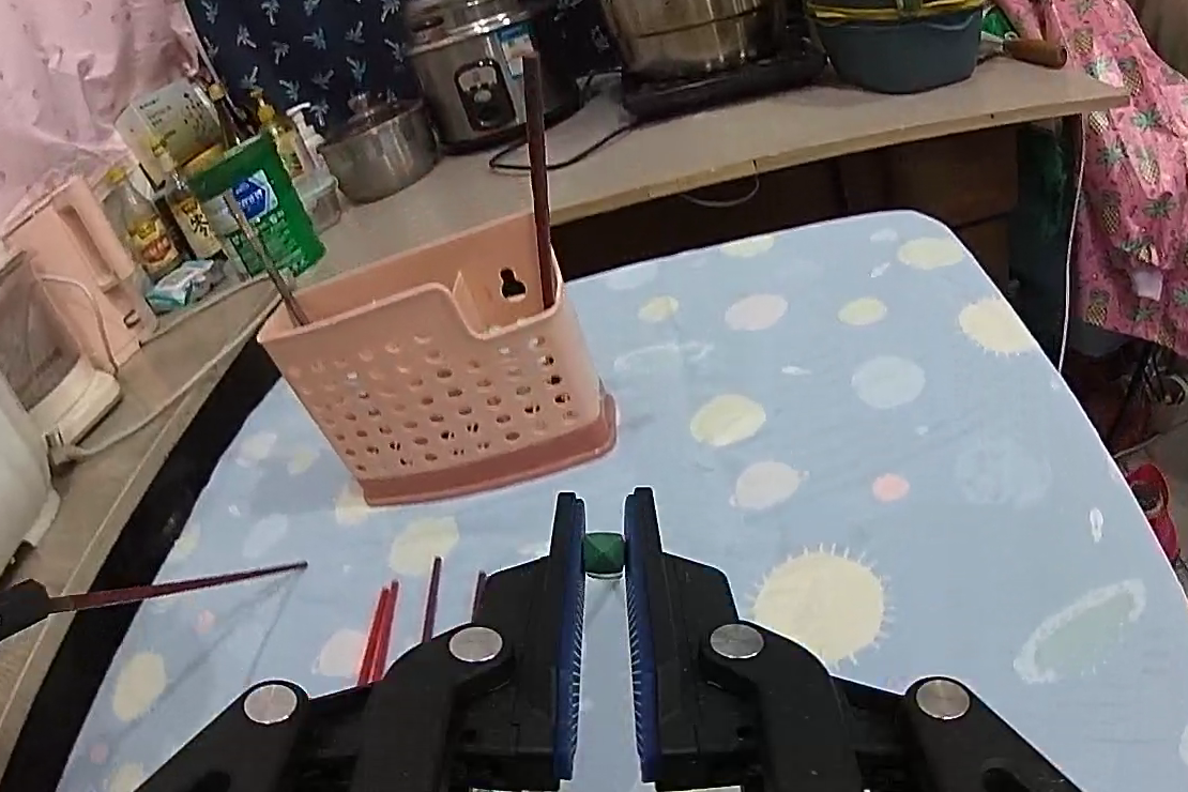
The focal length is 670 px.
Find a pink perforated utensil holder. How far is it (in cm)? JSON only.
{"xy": [427, 368], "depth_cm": 37.2}
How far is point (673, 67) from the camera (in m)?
0.831
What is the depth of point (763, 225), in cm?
81.1
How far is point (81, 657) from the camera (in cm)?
37.9
